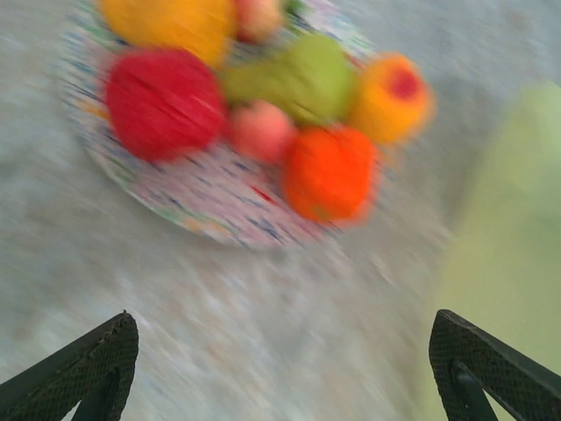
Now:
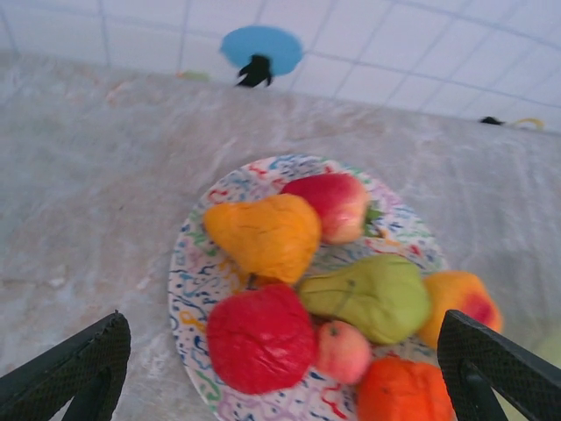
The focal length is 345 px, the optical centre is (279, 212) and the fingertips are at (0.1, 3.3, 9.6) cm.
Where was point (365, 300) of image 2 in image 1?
[284, 74]
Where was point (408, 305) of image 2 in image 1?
[329, 71]
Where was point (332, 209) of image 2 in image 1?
out of view
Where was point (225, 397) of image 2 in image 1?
[143, 182]
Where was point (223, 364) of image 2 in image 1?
[123, 123]
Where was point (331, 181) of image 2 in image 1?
out of view
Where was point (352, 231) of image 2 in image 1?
[271, 13]
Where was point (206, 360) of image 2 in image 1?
[115, 146]
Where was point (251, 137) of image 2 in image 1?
out of view
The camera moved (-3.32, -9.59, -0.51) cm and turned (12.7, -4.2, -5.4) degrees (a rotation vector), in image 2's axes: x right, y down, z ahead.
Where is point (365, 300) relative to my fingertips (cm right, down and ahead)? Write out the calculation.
Same point in image 1: (284, 74)
Lens distortion: small
With the camera's turn undone = (284, 74) rotated by (-12.7, 4.2, 5.4) degrees = (317, 158)
Parallax in y = 158 - 300 = -142 px
Pixels from centre = 158 - 212 = -54 px
Depth = (focal length · move down - pixels from centre · move ahead) / parallax = (345 · (-9.59) - (-54) · (-0.51)) / (-142) = (-3308.55 - 27.54) / (-142) = -3336.09 / (-142) = 23.5 cm
Right of the camera = (x - centre x) · depth / focal length = (365 - 279) · 23.5 / 345 = 5.9 cm
Down from the camera = (y - centre y) · depth / focal length = (300 - 212) · 23.5 / 345 = 6.0 cm
Offset = (right, down, depth) - fingertips = (5.9, 6.0, 23.5) - (0.1, 3.3, 9.6) = (5.8, 2.7, 13.9) cm
Would the fingertips close on that exact spot? no
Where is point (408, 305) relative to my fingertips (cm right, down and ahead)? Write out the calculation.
Same point in image 1: (329, 71)
Lens distortion: small
With the camera's turn undone = (329, 71) rotated by (-12.7, 4.2, 5.4) degrees = (360, 159)
Parallax in y = 159 - 305 = -146 px
Pixels from centre = 159 - 212 = -53 px
Depth = (focal length · move down - pixels from centre · move ahead) / parallax = (345 · (-9.59) - (-53) · (-0.51)) / (-146) = (-3308.55 - 27.03) / (-146) = -3335.58 / (-146) = 22.8 cm
Right of the camera ≈ 8.7 cm
Down from the camera ≈ 6.3 cm
Offset = (right, down, depth) - fingertips = (8.7, 6.3, 22.8) - (0.1, 3.3, 9.6) = (8.6, 3.0, 13.2) cm
Would the fingertips close on that exact spot? no
